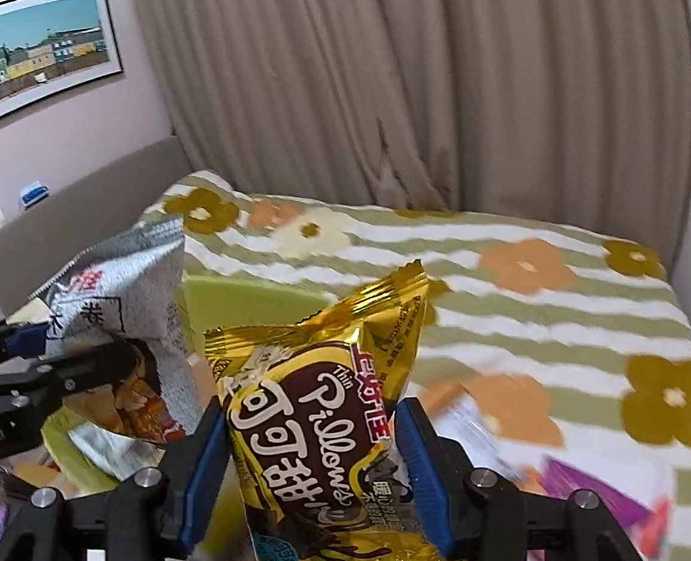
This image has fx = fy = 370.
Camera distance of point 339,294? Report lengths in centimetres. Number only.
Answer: 92.9
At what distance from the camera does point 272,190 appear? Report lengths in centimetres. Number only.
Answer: 161.8
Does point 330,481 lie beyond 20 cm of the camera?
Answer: No.
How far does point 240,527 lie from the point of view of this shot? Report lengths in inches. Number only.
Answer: 10.1
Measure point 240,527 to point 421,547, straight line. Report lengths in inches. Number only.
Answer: 9.4
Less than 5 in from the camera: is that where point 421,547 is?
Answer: Yes.
